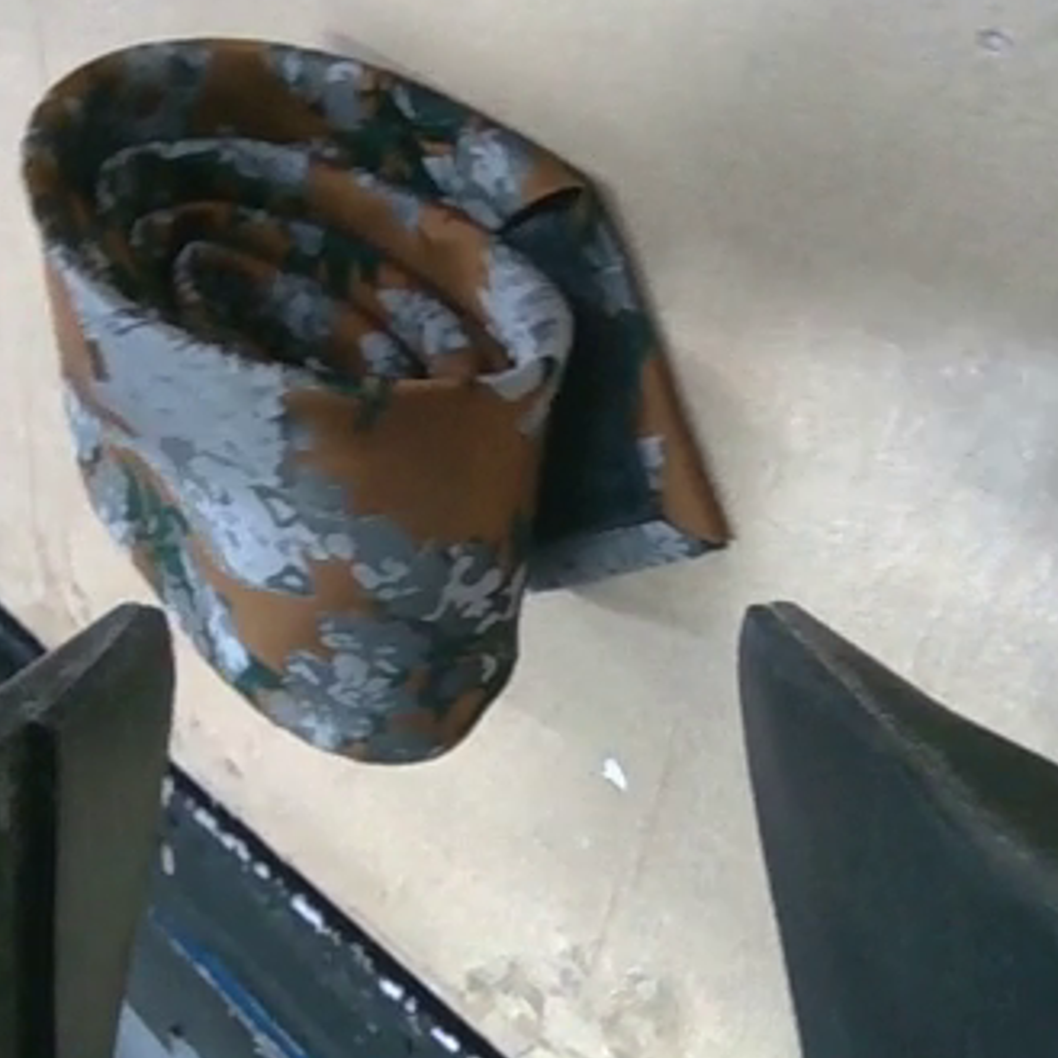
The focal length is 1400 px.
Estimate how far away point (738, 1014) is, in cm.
23.6
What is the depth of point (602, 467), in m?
0.208
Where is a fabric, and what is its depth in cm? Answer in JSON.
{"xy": [371, 406], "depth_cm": 17.1}
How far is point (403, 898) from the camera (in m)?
0.322
